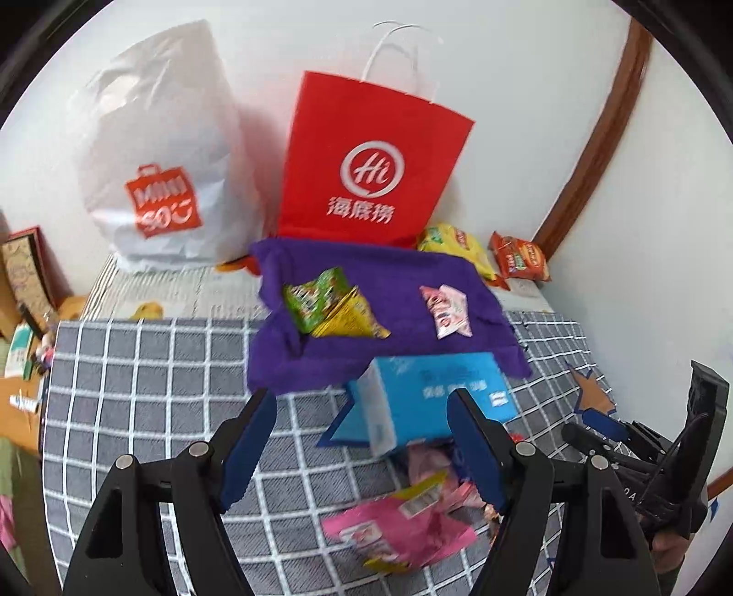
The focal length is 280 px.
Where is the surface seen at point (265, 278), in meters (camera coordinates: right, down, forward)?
(-0.118, -0.050, 0.330)

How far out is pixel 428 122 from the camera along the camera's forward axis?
29.2 cm

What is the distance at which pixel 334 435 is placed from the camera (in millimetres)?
256

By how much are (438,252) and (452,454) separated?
1.123 feet

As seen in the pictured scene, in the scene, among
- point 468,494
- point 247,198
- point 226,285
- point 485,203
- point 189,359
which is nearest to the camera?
point 468,494

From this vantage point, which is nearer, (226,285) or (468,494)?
(468,494)

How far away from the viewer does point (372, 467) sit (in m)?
0.244

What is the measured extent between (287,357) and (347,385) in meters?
0.076

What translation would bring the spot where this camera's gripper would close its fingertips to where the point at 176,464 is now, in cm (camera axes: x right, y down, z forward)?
(-5.3, 0.7, -7.0)

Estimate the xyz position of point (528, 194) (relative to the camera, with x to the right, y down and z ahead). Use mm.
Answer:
(416, -311, 564)

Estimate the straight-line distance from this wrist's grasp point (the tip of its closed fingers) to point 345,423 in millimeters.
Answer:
154

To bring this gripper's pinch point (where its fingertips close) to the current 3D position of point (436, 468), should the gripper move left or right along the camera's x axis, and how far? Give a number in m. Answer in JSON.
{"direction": "right", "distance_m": 0.073}

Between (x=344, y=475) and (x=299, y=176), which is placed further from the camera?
(x=299, y=176)

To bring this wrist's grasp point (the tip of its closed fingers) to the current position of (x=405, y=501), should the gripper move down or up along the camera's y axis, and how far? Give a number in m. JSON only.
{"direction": "down", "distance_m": 0.105}

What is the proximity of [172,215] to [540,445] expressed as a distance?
56.2 centimetres

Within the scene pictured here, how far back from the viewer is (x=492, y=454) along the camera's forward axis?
7.1 cm

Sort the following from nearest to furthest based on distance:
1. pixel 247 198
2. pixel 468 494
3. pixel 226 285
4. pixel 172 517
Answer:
1. pixel 172 517
2. pixel 468 494
3. pixel 247 198
4. pixel 226 285

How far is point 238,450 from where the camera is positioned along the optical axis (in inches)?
2.92

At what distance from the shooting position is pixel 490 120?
40.3cm

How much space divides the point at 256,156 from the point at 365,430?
1.380ft

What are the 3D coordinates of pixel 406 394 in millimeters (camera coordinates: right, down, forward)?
(39, 67, 243)

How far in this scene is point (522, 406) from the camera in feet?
1.127

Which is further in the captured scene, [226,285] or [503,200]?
[503,200]

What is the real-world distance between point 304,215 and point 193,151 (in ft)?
0.617

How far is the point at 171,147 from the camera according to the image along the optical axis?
19.7cm

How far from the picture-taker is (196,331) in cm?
27.3

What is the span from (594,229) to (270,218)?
771mm
